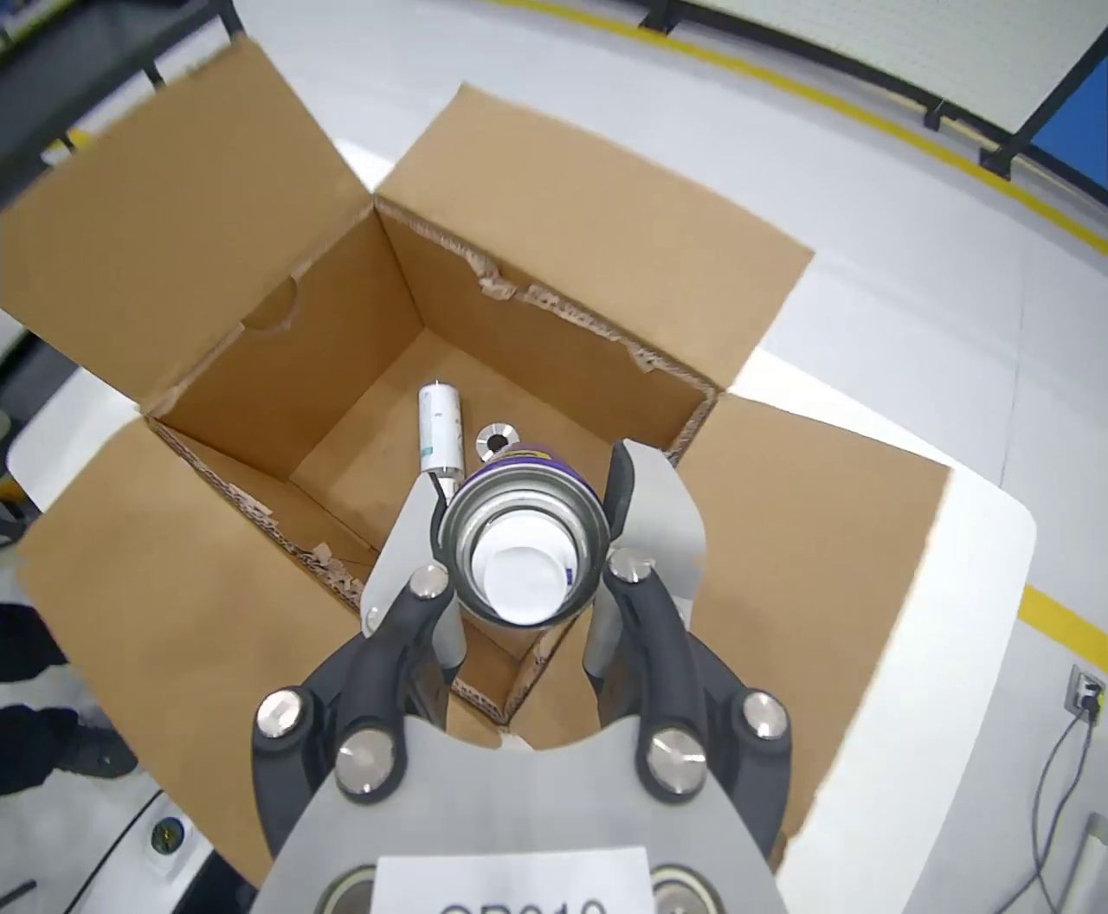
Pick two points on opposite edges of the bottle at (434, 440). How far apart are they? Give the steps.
Real size ≈ 3.7 cm
Edge pixels: (419, 441), (461, 440)
Size in the image = √((461 − 419)² + (441 − 440)²) = 42 px
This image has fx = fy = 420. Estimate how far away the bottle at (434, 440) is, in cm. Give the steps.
Depth = focal length × real size ÷ size in the image = 420 × 3.7 ÷ 42 = 37.0 cm
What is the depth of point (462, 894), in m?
0.046
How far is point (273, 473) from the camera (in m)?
0.386
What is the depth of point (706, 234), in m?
0.278
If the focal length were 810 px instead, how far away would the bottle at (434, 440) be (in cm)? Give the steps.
Depth = focal length × real size ÷ size in the image = 810 × 3.7 ÷ 42 = 71.4 cm
